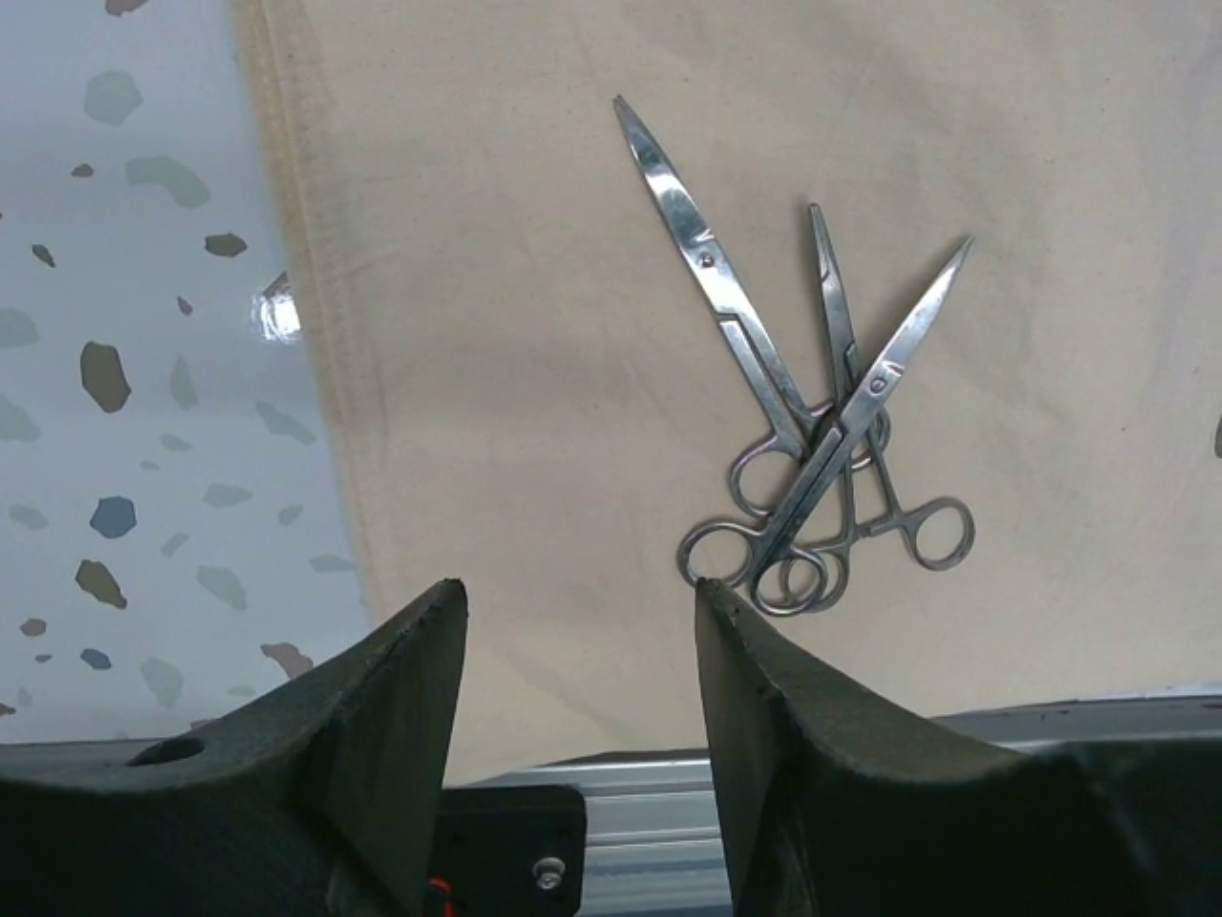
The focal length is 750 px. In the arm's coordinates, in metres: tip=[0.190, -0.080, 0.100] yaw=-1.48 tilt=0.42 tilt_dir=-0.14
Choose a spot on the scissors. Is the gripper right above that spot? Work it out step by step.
Scissors: at (795, 421)
Going straight down, the gripper lands at: (563, 423)
Gap right in the image ≈ 0.072 m
Gap up in the image ≈ -0.002 m
Image right, in the arm's axes = (cos(yaw), sin(yaw)) = (cos(-1.48), sin(-1.48)) = (0.091, -0.996)
Image up, in the arm's axes = (-sin(yaw), cos(yaw)) = (0.996, 0.091)
Move = gap right · image right + gap up · image up = 0.072 · (0.091, -0.996) + (-0.002) · (0.996, 0.091) = (0.005, -0.072) m
Target = tip + move = (0.190, -0.080) + (0.005, -0.072) = (0.195, -0.152) m
Length of the move = √(0.005² + (-0.072)²) = 0.072 m
Lined up (within 0.02 m)? 0.072 ≥ 0.02, so no
